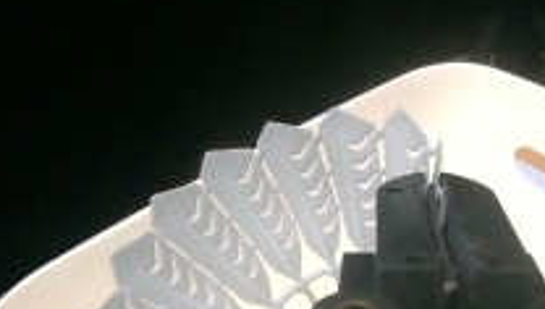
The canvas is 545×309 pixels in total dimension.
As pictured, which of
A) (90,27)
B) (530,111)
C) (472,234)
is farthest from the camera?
(90,27)

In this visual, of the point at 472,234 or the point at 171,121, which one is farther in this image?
the point at 171,121

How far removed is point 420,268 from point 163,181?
1.19 metres

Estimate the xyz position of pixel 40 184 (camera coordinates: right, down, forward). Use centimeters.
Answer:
(-41.3, 5.8, 112.3)

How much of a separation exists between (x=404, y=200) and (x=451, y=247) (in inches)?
0.69

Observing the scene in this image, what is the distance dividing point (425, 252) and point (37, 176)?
1.12m

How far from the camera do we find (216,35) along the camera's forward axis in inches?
45.40

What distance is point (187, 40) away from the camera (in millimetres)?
1131

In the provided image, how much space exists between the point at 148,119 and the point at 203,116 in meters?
0.11

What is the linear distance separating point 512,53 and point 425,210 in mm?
1456

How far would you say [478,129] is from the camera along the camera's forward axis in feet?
0.98

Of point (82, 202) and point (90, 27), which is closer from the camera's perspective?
point (90, 27)

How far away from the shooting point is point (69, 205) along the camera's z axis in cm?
116.4

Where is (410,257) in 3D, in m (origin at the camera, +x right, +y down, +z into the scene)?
(0.020, 0.015, 0.078)

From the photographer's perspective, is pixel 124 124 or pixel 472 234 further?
pixel 124 124

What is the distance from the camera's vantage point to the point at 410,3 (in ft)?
4.35

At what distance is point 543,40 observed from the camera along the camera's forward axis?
52.90 inches

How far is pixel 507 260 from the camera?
0.242ft

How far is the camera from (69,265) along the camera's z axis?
0.806 feet

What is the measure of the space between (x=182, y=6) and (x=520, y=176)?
2.972 feet

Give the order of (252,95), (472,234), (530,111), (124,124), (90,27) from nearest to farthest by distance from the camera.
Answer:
1. (472,234)
2. (530,111)
3. (90,27)
4. (124,124)
5. (252,95)

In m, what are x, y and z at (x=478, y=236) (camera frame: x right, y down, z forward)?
(0.031, 0.012, 0.081)

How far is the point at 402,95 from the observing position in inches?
11.63
